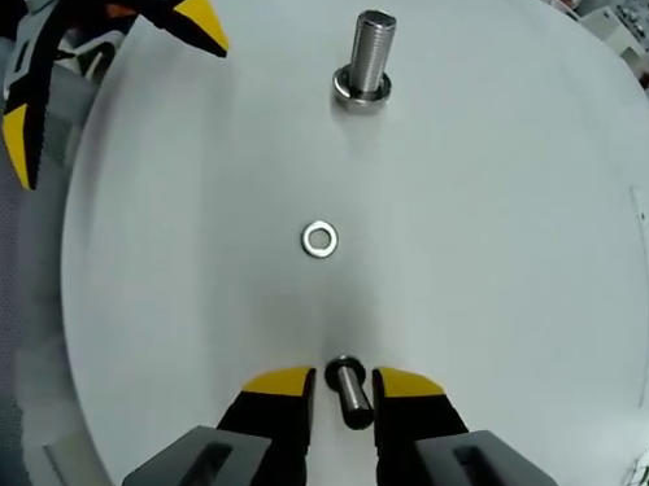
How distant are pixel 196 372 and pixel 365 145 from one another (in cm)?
16.3

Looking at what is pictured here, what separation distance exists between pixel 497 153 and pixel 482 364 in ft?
0.464

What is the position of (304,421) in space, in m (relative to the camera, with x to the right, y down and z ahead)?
(-0.007, 0.058, 0.075)

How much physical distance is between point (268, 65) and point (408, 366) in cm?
21.7

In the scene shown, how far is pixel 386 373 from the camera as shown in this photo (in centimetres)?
9.0

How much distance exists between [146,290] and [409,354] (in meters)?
0.154

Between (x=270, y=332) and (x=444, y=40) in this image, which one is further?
(x=444, y=40)

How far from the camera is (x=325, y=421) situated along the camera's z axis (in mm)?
125

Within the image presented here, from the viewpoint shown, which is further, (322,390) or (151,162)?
(151,162)

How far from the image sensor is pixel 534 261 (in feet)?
0.475

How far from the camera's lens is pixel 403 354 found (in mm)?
133

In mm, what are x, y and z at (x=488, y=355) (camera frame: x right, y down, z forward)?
(97, 67, 133)

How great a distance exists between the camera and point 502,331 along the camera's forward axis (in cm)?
13.6

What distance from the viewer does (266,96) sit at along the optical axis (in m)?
0.162

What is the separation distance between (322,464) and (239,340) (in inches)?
3.44

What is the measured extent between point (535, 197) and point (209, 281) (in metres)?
0.221

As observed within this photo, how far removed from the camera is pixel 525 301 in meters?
0.140

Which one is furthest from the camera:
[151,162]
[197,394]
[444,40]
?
[444,40]

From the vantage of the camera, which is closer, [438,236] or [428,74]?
[438,236]

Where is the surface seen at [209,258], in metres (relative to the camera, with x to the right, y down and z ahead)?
(-0.062, 0.008, 0.141)

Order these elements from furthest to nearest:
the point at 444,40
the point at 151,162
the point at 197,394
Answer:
the point at 444,40, the point at 151,162, the point at 197,394

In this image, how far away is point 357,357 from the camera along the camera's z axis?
0.132 m

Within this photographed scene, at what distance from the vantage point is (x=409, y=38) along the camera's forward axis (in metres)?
0.181
